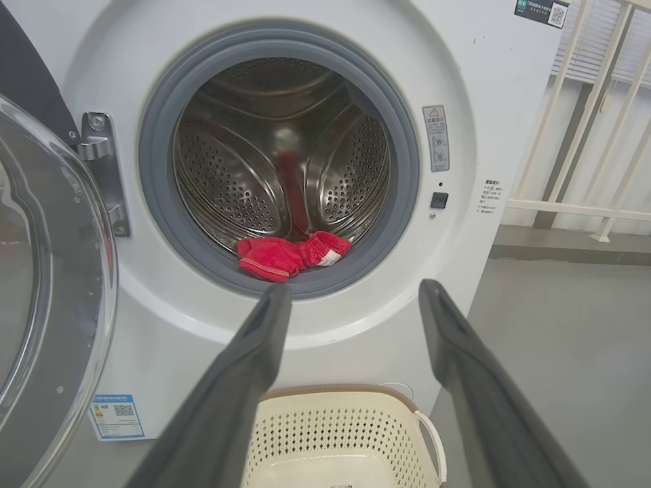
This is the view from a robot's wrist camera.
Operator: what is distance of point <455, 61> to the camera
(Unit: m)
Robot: 0.340 metres
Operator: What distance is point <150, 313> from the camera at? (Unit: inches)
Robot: 17.5 inches
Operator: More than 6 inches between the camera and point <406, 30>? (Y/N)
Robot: Y
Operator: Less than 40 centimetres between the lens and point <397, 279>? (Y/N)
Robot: N
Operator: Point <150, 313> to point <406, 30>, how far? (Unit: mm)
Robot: 456 millimetres
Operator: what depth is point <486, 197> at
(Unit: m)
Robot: 0.420 metres
